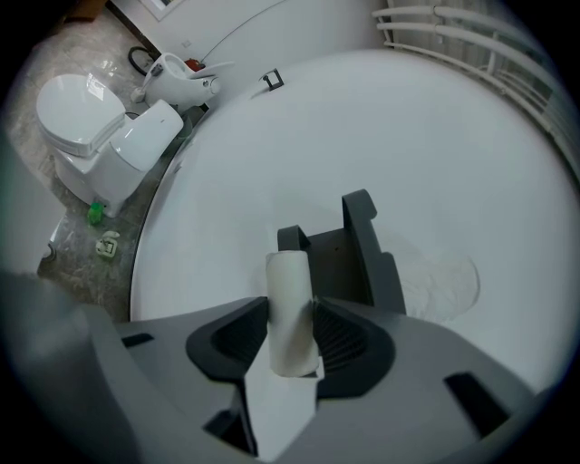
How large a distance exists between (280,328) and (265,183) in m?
0.258

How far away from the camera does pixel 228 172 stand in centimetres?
35.8

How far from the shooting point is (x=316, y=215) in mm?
207

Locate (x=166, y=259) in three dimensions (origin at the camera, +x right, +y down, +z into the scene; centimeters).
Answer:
(-40.2, 10.0, 34.9)

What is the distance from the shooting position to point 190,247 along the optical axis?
308mm

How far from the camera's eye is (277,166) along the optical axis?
0.284 m

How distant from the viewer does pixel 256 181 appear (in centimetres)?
29.1

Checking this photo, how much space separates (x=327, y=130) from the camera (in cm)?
27.1

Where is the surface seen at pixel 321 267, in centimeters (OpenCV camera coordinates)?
(4.2, 5.2, 17.4)

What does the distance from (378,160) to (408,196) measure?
0.269ft

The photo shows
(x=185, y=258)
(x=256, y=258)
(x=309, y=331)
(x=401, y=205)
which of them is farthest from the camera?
(x=185, y=258)

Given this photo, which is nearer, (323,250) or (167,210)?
(323,250)

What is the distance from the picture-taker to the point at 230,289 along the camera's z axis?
0.219 meters

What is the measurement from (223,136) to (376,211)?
70.8 cm

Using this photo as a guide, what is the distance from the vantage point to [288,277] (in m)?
0.110

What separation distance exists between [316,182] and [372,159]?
0.353ft

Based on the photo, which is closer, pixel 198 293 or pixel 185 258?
pixel 198 293
